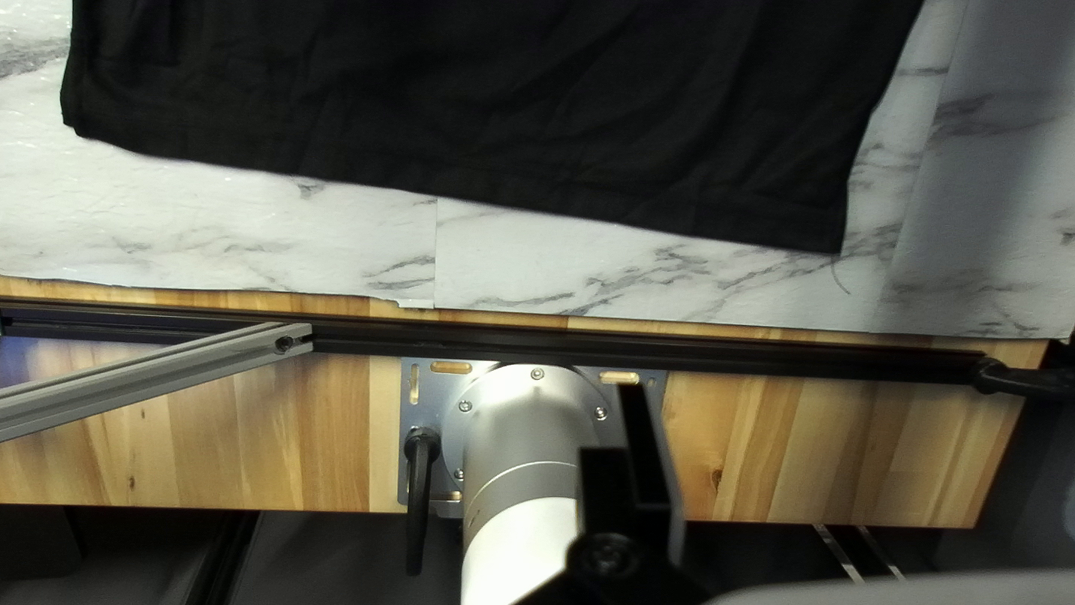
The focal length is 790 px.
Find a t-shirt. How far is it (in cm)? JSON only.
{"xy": [654, 109], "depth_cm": 47.4}
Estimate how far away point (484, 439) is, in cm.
50.4
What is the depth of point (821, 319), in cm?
55.3
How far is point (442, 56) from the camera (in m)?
0.452
